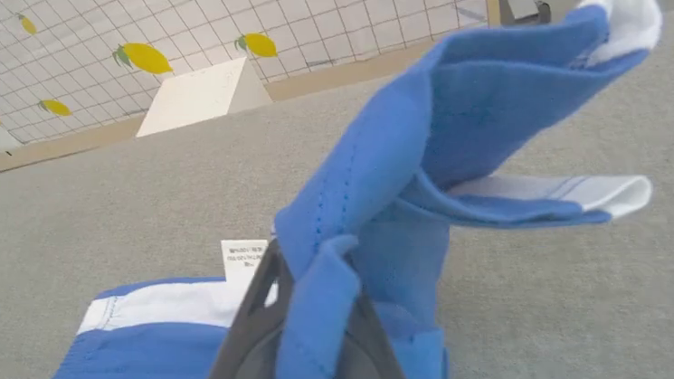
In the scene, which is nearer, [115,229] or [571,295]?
[571,295]

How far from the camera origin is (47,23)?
87.6cm

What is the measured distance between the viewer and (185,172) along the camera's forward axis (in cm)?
36.4

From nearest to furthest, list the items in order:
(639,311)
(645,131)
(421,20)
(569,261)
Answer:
(639,311)
(569,261)
(645,131)
(421,20)

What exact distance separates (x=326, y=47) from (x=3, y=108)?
0.874 meters

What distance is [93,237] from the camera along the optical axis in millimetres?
346

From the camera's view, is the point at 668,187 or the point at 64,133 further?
the point at 64,133

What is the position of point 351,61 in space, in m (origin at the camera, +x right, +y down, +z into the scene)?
(0.028, -0.249, 0.897)

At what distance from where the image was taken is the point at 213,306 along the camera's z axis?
22.6 centimetres

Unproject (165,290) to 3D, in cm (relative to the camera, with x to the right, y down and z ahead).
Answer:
(-9.5, 5.7, 23.8)

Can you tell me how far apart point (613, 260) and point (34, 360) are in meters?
0.350

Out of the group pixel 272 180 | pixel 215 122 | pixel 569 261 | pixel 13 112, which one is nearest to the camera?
pixel 569 261

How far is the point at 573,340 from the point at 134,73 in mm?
997

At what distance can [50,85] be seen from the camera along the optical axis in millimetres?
1011

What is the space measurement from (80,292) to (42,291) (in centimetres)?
4.5

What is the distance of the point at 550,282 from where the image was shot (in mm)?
212

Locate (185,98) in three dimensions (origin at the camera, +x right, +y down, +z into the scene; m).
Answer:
(-0.307, -0.186, 0.893)

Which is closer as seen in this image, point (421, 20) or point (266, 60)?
point (421, 20)

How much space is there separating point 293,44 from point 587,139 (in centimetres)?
70.7

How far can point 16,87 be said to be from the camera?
1.024m

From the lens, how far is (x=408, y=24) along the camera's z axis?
828 millimetres

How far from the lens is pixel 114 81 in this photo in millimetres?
986

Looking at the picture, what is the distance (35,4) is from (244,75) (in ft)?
1.450
